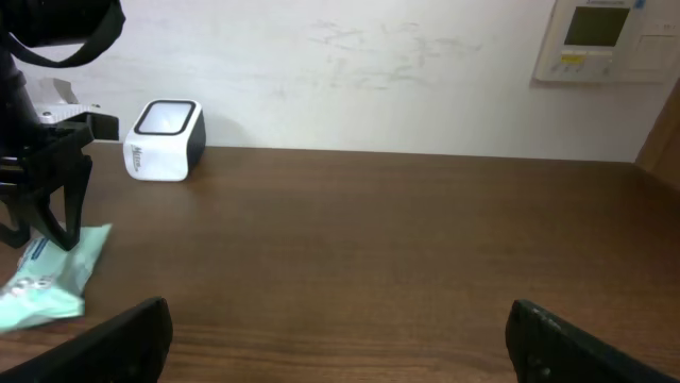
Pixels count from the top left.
Work out which of pixel (352,213) and pixel (537,135) is closer to the camera.
pixel (352,213)

Work out which of the wall control panel located at (599,38) and pixel (30,263) is closer to the camera.
pixel (30,263)

Work out which of the pack located at (53,279) and pixel (609,84) is closer to the camera.
pack located at (53,279)

Work out which of pixel (324,65) and the scanner located at (165,138) is closer to the camera.
scanner located at (165,138)

